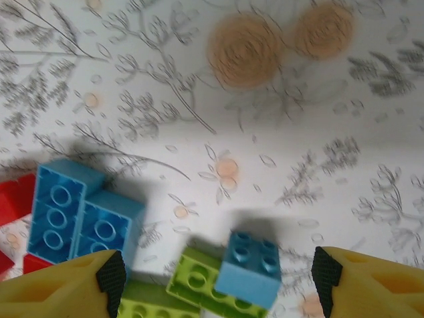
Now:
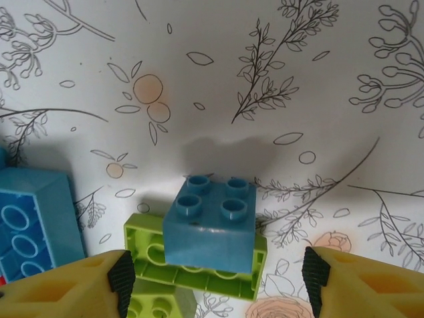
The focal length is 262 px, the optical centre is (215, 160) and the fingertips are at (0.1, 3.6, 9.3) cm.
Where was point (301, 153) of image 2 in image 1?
[314, 234]
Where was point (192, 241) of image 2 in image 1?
[239, 279]
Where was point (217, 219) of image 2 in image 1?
[256, 267]
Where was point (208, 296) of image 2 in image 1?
out of view
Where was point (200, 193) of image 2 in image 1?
[246, 246]
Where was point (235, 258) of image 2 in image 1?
[263, 297]
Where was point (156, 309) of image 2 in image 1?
out of view
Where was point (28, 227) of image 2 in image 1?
[112, 240]
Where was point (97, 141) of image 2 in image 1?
[176, 189]
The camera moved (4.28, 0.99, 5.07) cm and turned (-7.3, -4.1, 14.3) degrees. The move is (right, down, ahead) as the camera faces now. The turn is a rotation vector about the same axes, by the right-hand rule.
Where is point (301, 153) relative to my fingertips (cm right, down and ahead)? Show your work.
Same point in image 1: (314, 234)
Lens distortion: small
With the camera's turn undone = (314, 234) rotated by (7.3, 4.1, -14.3) degrees = (345, 172)
Shift in x = 345 − 301 = 44 px
Pixels from centre = 345 − 215 = 130 px
Depth = (focal length × move right − pixels from centre × move ahead) / shift = (262 × 4.28 − 130 × 5.07) / 44 = (1121.36 − 659.1) / 44 = 462.26 / 44 = 10.5 cm
Right of the camera = (x − centre x) × depth / focal length = (301 − 215) × 10.5 / 262 = 3.4 cm
Down from the camera = (y − centre y) × depth / focal length = (153 − 160) × 10.5 / 262 = -0.3 cm
From the fingertips = (right, down, depth) − fingertips = (3.4, -0.3, 10.5) − (0.1, 3.6, 9.3) = (3.3, -3.9, 1.2) cm
Between the fingers? no
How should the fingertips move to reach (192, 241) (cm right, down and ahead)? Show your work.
Same point in image 1: (239, 279)
Lens distortion: small
With the camera's turn undone = (239, 279) rotated by (7.3, 4.1, -14.3) degrees = (280, 231)
Shift in x = 280 − 192 = 88 px
Pixels from centre = 280 − 215 = 65 px
Depth = (focal length × move right − pixels from centre × move ahead) / shift = (262 × 4.28 − 65 × 5.07) / 88 = (1121.36 − 329.55) / 88 = 791.81 / 88 = 9.0 cm
Right of the camera = (x − centre x) × depth / focal length = (192 − 215) × 9.0 / 262 = -0.8 cm
Down from the camera = (y − centre y) × depth / focal length = (241 − 160) × 9.0 / 262 = 2.8 cm
From the fingertips = (right, down, depth) − fingertips = (-0.8, 2.8, 9.0) − (0.1, 3.6, 9.3) = (-0.9, -0.8, -0.3) cm
Between the fingers? yes
